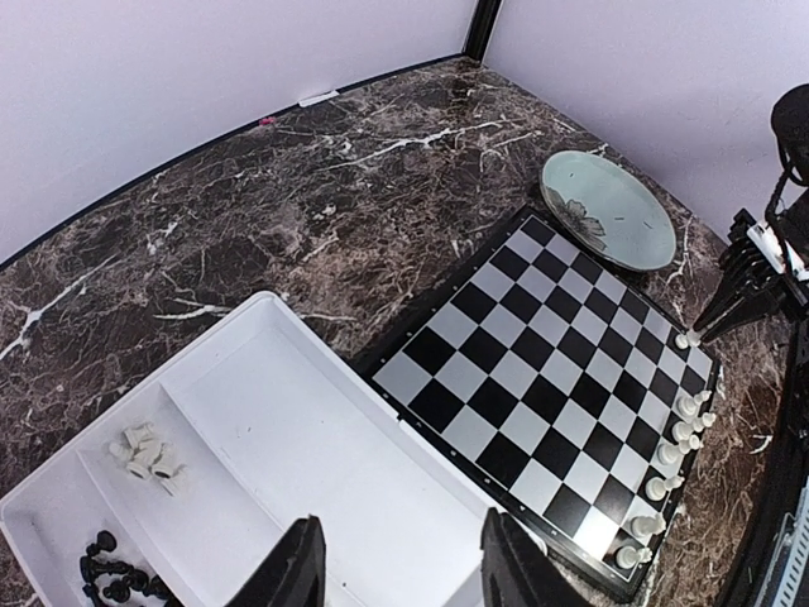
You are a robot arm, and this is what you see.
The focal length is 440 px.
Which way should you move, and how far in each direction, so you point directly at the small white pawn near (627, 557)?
right 6.7 inches and down 7.3 inches

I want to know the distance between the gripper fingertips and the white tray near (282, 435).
8.6 inches

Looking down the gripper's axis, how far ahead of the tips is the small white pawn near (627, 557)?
3.7 inches

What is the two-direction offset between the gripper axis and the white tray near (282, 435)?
left 3.2 inches and down 4.5 inches

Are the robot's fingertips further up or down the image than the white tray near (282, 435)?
down

